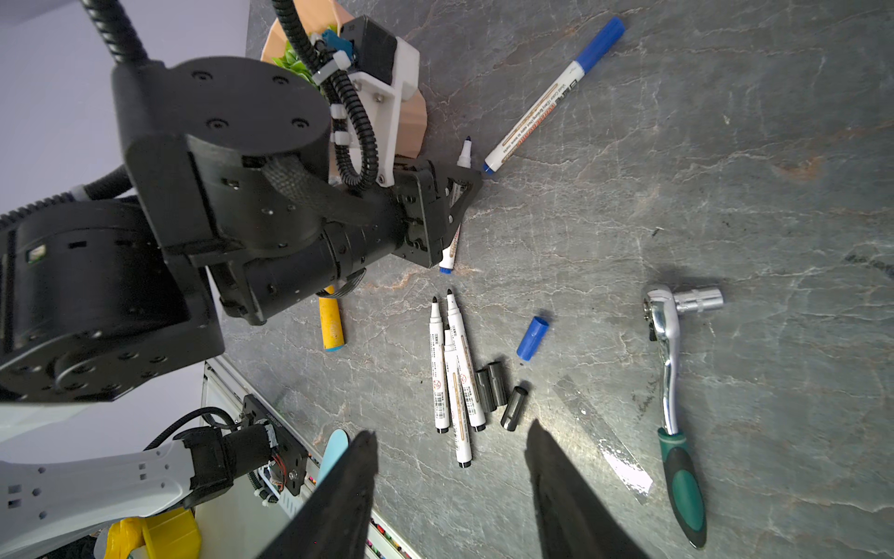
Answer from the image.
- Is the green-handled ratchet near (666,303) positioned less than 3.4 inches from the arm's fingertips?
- no
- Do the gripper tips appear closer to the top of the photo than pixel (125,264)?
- No.
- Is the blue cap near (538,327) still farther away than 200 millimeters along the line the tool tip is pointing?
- no
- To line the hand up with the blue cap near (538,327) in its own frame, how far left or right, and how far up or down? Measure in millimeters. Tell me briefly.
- Shift 72 millimeters to the right and 66 millimeters down.
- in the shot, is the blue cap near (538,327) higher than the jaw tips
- Yes.
